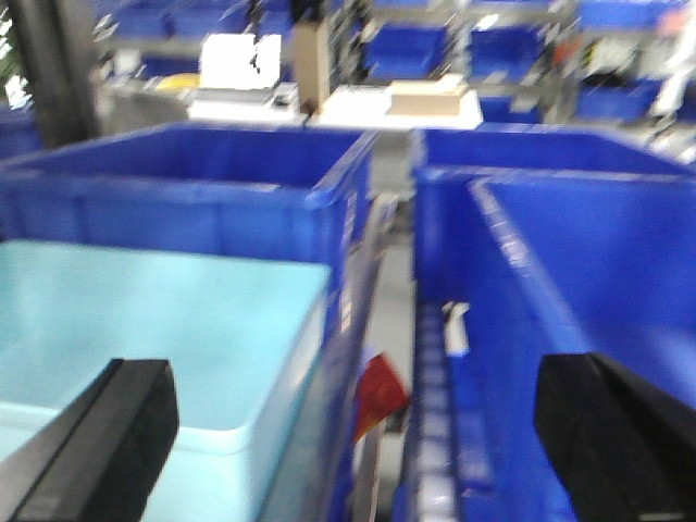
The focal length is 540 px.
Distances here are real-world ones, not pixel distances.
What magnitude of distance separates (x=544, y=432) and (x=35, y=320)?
568 mm

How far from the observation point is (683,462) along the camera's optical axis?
8.0 cm

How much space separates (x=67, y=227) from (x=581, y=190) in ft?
1.817

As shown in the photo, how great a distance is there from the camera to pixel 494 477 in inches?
16.71

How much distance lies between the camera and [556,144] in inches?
37.32

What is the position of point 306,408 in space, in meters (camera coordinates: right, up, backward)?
(-0.035, -0.141, -0.460)

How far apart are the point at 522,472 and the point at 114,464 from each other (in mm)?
322

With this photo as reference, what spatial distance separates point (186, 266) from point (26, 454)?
1.484 ft

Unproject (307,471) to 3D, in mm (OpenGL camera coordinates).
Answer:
(-30, -173, -409)

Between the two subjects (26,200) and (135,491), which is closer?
(135,491)

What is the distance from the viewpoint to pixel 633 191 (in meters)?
0.599

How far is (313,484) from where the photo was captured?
406mm

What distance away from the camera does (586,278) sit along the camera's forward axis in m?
0.643

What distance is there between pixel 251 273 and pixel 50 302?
21.0cm

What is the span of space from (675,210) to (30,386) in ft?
2.247

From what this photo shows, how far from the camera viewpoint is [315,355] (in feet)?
1.680

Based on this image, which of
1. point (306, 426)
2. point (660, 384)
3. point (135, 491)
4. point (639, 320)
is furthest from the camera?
point (639, 320)

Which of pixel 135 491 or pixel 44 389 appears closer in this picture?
pixel 135 491

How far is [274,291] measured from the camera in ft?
1.735

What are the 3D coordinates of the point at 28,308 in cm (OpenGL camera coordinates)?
(-32.2, -6.6, -55.0)

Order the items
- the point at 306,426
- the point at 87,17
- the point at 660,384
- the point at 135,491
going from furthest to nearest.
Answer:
the point at 87,17, the point at 660,384, the point at 306,426, the point at 135,491

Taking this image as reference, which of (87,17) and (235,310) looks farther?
(87,17)

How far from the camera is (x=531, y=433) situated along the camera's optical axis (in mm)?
317
